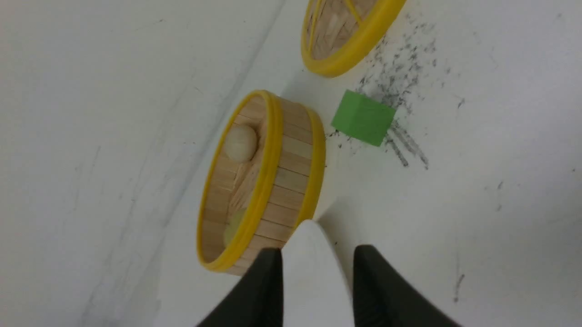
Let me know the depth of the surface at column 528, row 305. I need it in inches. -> approx. 7.7 in
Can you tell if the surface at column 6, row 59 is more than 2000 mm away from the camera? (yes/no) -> no
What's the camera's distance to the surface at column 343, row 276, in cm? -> approx. 30.7 cm
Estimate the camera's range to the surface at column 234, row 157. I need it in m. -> approx. 0.560 m
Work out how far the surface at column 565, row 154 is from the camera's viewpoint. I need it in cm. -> approx. 20.1 cm
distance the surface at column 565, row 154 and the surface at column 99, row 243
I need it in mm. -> approx. 1162 mm
